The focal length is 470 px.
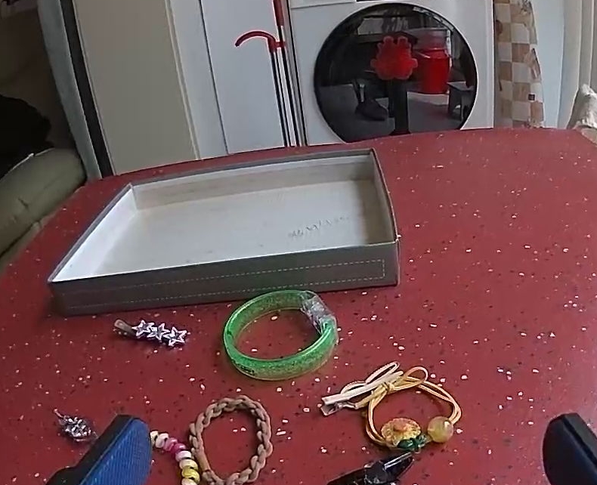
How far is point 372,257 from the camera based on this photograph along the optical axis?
320mm

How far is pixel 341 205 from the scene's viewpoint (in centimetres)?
45.3

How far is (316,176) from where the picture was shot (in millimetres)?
507

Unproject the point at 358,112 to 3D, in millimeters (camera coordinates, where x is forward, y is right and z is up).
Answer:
(1371, 176, 399)

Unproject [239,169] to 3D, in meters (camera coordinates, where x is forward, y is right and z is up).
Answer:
(0.512, -0.066, 0.081)

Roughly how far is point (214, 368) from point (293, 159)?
279 mm

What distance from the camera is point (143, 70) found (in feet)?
3.515

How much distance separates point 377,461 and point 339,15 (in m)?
1.273

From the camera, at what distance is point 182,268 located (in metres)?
0.330

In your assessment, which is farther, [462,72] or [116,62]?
[462,72]

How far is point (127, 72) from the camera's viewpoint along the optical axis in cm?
107.6

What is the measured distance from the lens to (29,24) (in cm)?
132.7

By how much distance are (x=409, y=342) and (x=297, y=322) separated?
0.078 meters

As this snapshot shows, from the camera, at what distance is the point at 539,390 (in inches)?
8.82

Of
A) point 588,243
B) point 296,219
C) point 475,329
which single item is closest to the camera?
point 475,329

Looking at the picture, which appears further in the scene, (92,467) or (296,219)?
(296,219)

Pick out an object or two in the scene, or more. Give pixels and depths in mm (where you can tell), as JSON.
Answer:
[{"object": "braided bracelet", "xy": [230, 443]}, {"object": "green bangle", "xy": [279, 335]}, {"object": "red table", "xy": [584, 300], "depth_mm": 281}, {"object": "grey tray", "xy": [228, 279], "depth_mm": 333}, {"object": "star clip", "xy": [153, 332], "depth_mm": 316}]

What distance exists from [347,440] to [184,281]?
0.173 meters
